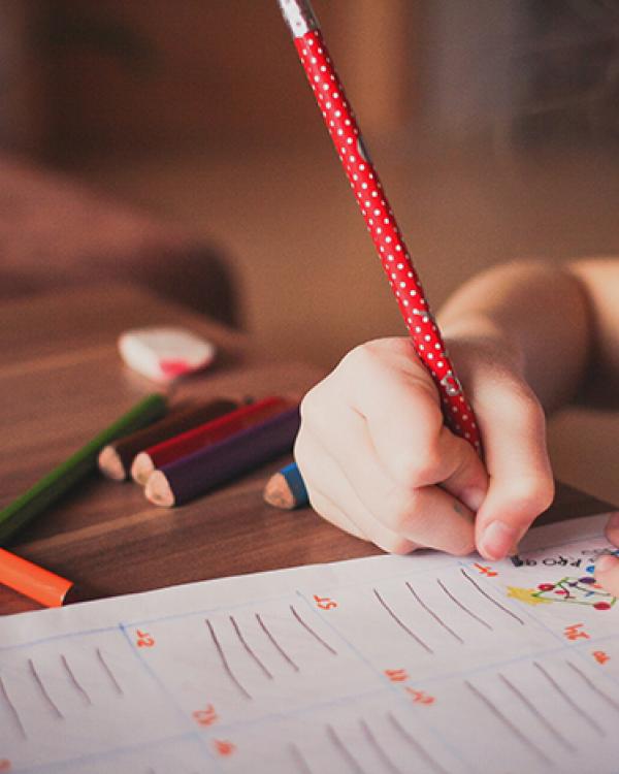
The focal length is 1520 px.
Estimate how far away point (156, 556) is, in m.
0.382
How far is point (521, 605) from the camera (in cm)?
36.2
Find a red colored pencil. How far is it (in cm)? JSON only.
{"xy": [205, 436], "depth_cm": 43.4}
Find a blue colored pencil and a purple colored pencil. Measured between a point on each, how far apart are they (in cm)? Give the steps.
Blue colored pencil: pixel (287, 489), depth ≈ 40.5 cm
Purple colored pencil: pixel (223, 459), depth ≈ 42.3 cm
Gap across the image ≈ 1.9 cm
Depth gap = 42.3 - 40.5 = 1.8 cm
Straight-line distance = √(gap across the image² + depth gap²) = √(1.9² + 1.8²) = 2.6 cm
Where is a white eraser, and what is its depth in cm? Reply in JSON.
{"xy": [165, 352], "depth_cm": 51.5}
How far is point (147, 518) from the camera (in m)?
0.402
